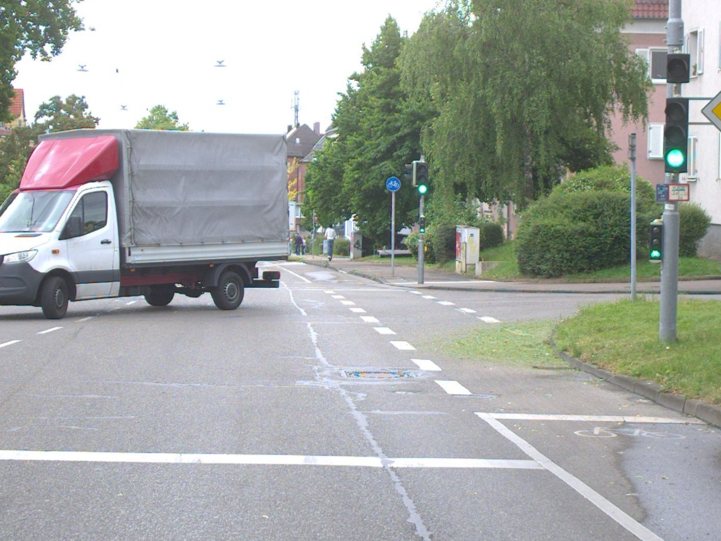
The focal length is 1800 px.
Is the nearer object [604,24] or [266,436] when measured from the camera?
[266,436]

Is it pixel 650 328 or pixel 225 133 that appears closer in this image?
pixel 650 328

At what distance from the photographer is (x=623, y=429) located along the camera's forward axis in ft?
50.2

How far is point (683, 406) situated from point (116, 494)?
317 inches

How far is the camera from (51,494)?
10.7 meters

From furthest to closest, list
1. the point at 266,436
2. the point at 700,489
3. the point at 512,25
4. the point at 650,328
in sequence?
the point at 512,25
the point at 650,328
the point at 266,436
the point at 700,489

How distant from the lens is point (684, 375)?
18.8m

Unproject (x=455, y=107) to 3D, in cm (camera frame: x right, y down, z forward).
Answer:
(334, -569, 6335)

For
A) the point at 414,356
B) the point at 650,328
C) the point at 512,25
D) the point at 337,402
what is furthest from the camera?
the point at 512,25

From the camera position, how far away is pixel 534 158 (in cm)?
5532

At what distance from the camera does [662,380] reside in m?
18.9

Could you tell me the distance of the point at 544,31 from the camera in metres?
53.9

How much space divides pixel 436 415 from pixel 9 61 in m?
41.3

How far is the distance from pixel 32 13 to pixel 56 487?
39686mm

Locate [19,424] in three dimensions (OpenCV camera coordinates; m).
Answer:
(-2.71, 1.22, 14.21)

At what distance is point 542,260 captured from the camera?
151 feet

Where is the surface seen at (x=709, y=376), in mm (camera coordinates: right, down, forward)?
(3494, 1053, 18127)

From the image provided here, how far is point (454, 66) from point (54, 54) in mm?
12722

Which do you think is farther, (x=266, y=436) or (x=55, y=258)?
(x=55, y=258)

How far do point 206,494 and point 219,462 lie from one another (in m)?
1.48

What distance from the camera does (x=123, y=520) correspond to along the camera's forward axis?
9.71 meters

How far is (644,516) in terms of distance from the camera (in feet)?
34.1

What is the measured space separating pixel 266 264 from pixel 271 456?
20.6 meters
